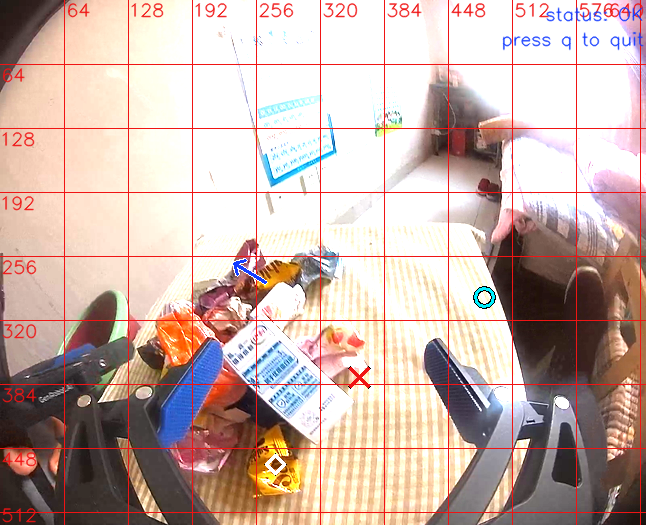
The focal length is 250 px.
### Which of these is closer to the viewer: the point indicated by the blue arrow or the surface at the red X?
the surface at the red X

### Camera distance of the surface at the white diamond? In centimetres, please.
~16.3 centimeters

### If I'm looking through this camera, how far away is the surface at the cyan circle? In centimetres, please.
~27.7 centimeters

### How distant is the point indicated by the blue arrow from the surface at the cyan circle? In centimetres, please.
~33.7 centimeters

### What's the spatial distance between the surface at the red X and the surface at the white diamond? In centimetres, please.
~12.3 centimeters

